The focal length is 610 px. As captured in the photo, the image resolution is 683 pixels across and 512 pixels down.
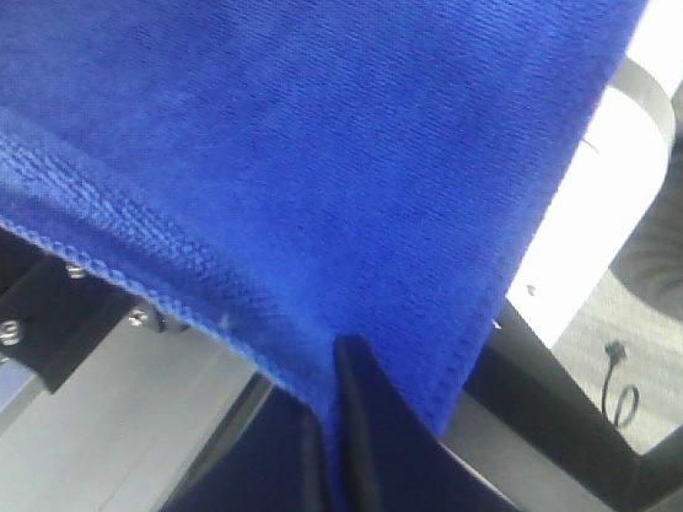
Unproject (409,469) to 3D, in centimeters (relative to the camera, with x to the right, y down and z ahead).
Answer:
(0.8, 2.6, 7.6)

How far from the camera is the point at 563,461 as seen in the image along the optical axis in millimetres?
251

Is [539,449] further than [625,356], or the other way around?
[625,356]

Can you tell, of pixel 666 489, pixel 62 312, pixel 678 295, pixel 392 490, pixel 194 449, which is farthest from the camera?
pixel 678 295

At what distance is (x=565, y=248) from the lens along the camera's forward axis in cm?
45.8

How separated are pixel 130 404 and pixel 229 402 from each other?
6.4 centimetres

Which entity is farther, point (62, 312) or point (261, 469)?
point (62, 312)

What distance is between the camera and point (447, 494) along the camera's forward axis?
7.0cm

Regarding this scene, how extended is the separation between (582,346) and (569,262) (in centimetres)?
92.7

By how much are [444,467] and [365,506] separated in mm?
13

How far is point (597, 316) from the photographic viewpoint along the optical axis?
1.229 m

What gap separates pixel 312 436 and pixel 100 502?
29.7cm

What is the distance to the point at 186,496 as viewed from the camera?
0.070m

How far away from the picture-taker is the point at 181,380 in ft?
1.218

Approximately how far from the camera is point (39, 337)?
0.275 m

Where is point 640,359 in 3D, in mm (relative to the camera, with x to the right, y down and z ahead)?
(598, 205, 1271)

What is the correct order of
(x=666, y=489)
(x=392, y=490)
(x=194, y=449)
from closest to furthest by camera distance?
(x=392, y=490), (x=666, y=489), (x=194, y=449)

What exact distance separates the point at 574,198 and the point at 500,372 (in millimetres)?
188

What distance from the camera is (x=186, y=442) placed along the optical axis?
0.365 metres

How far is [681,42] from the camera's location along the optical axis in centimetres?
40.2

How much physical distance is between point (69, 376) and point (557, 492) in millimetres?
216

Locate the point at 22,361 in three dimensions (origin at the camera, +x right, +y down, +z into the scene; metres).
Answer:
(-0.137, 0.045, 0.266)

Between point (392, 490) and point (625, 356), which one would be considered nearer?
point (392, 490)
